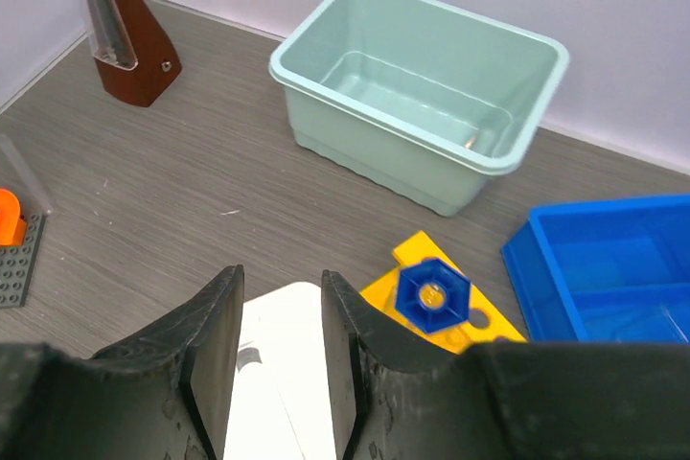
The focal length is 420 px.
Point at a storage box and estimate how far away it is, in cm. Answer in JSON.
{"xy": [419, 81], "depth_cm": 59.5}
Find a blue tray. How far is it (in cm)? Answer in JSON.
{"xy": [597, 256], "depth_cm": 49.5}
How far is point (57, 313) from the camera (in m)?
0.491
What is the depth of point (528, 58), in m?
0.489
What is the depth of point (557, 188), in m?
0.547
